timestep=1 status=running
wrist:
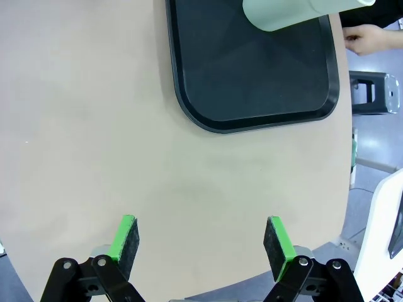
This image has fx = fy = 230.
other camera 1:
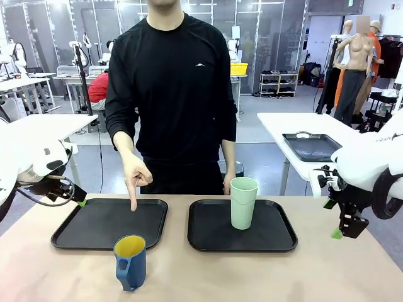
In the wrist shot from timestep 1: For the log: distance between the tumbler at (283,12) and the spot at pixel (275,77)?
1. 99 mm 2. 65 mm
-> 1. 99 mm
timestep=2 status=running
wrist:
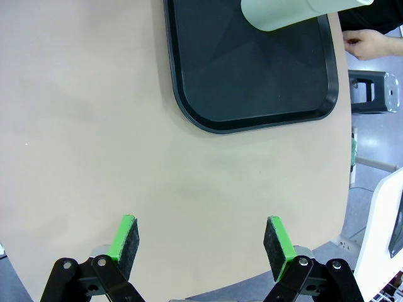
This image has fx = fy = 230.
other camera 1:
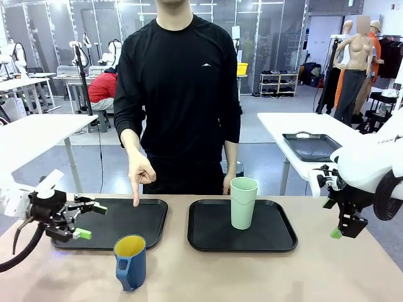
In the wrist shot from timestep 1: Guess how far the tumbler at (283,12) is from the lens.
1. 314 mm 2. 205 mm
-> 2. 205 mm
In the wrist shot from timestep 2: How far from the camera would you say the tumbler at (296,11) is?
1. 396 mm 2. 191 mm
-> 2. 191 mm
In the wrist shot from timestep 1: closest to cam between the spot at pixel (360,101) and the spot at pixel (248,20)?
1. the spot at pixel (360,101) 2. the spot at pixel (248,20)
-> 2. the spot at pixel (248,20)
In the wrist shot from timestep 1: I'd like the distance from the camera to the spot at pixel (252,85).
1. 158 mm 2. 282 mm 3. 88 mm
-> 2. 282 mm
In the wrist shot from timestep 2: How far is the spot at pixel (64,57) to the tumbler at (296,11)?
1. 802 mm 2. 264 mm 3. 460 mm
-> 2. 264 mm
